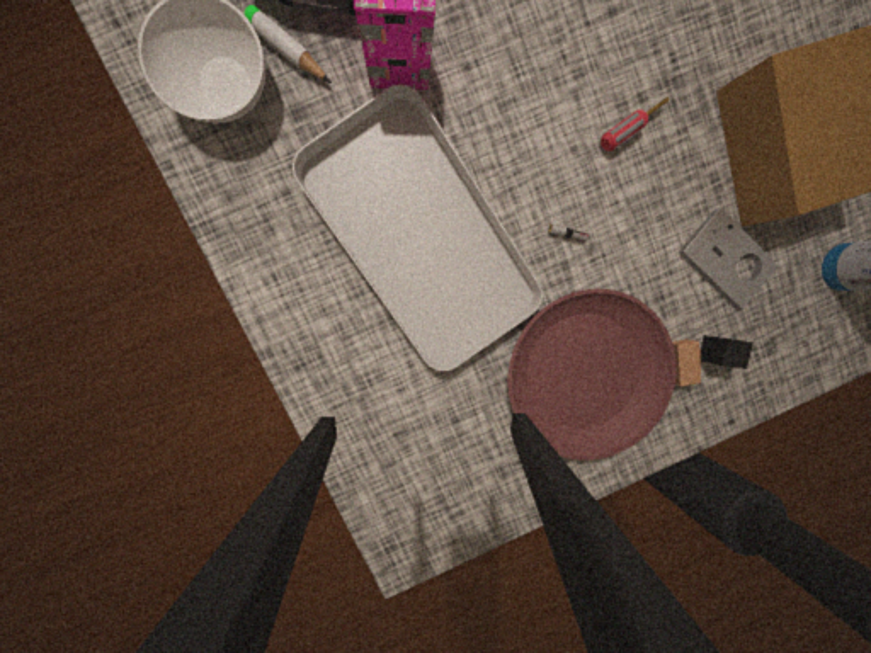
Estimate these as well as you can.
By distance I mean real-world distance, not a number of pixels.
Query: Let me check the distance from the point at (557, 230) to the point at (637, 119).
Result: 13.9 centimeters
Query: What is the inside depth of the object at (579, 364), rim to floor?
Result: 2.1 centimeters
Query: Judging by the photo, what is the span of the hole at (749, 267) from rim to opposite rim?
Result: 3.3 centimeters
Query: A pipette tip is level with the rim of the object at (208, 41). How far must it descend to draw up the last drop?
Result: 3.8 centimeters
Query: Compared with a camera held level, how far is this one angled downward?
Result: 82 deg
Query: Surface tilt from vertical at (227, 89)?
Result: 90 deg
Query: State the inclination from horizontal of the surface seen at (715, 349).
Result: 89 deg
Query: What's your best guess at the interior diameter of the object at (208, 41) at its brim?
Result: 10.0 centimeters
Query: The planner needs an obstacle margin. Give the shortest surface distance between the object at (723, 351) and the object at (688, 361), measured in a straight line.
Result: 1.4 centimeters
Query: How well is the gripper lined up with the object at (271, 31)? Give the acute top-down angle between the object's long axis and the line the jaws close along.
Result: 38 deg
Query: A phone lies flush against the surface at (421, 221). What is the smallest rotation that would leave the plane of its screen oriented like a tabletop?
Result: 0 deg
